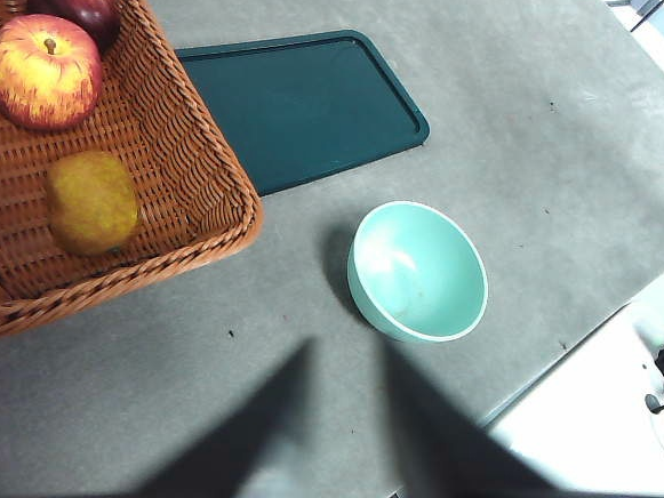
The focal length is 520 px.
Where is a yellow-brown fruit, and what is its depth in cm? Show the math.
Position in the image: (90, 201)
Edge pixels: (79, 153), (103, 252)
Size in the image = √((103 − 79)² + (252 − 153)²) = 102 px
Real size ≈ 6.5 cm
Distance = focal length × real size / size in the image = 520 × 6.5 / 102 = 33.1 cm
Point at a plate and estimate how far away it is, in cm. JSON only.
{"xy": [300, 103], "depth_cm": 51.6}
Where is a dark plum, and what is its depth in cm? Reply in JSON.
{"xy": [77, 0], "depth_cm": 37.8}
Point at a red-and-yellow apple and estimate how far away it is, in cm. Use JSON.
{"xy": [45, 70], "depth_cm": 33.4}
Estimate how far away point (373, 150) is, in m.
0.525
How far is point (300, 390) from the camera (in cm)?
9.4
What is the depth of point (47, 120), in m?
0.357
